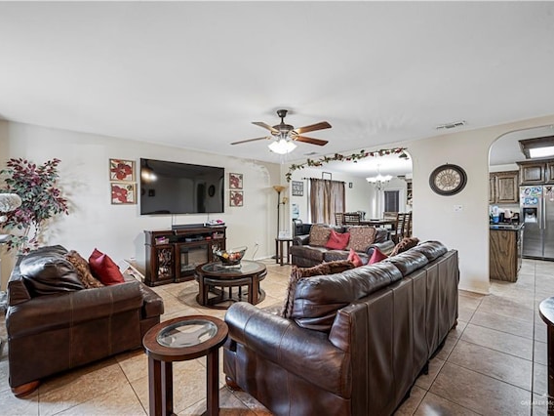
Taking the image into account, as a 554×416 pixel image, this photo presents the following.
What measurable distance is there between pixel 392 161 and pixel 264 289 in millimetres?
5045

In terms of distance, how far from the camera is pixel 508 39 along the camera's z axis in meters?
1.90

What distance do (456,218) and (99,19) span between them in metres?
4.78

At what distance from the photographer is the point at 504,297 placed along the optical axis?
3835 millimetres

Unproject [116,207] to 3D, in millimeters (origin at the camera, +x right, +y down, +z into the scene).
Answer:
(-2542, -8, 4145)

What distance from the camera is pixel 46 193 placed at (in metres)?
3.37

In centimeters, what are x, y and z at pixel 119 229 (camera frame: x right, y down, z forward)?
(-251, 35, 417)

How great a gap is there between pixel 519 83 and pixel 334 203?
6.16m

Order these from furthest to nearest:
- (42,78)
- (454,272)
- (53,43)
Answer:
(454,272) → (42,78) → (53,43)

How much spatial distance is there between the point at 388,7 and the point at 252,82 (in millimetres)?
1226

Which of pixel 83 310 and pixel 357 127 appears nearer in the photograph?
pixel 83 310

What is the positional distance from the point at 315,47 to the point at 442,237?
3.71 metres

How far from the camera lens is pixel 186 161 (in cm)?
502

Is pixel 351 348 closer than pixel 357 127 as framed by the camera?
Yes

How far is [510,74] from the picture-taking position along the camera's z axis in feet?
7.88

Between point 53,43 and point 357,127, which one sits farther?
point 357,127

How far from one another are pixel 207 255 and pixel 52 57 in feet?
11.6

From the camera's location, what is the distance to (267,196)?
6.46 m

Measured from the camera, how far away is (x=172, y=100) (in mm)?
2804

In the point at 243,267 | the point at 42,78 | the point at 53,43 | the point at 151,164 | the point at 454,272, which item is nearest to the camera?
the point at 53,43

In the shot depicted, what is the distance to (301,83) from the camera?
247cm

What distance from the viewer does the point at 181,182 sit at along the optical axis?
484cm

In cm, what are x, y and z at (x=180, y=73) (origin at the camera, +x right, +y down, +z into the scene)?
(-82, -114, 226)
